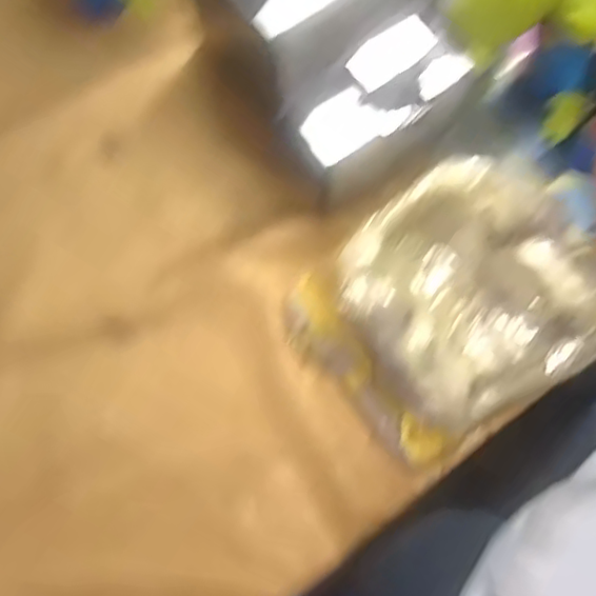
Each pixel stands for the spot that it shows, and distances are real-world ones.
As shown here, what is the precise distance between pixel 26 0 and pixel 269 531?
17.69 inches

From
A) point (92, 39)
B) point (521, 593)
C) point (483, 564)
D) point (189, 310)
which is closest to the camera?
point (521, 593)

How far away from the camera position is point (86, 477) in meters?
0.440

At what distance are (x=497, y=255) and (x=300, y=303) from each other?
14.1cm

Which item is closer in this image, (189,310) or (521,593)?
(521,593)

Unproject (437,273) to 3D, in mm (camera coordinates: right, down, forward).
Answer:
(100, -17, 464)

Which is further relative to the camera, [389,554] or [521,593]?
[389,554]

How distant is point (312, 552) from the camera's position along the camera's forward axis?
1.426 ft

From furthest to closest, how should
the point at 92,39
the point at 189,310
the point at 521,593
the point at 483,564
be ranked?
1. the point at 92,39
2. the point at 189,310
3. the point at 483,564
4. the point at 521,593

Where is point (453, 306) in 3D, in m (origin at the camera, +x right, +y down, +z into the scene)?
(0.111, 0.007, 0.462)

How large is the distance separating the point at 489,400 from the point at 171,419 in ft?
0.726

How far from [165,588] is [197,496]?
0.061 meters

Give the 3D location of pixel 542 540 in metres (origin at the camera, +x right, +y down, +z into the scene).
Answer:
(0.140, 0.138, 0.364)

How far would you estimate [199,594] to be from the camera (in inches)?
16.69

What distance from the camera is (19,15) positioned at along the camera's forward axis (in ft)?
1.752

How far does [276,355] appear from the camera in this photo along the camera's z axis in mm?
466

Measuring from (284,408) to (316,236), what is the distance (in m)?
0.128

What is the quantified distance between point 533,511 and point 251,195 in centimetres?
29.2

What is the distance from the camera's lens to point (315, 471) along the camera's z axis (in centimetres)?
44.4

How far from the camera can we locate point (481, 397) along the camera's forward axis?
1.458ft

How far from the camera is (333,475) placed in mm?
444

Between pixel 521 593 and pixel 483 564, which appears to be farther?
pixel 483 564

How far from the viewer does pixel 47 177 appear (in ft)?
1.780
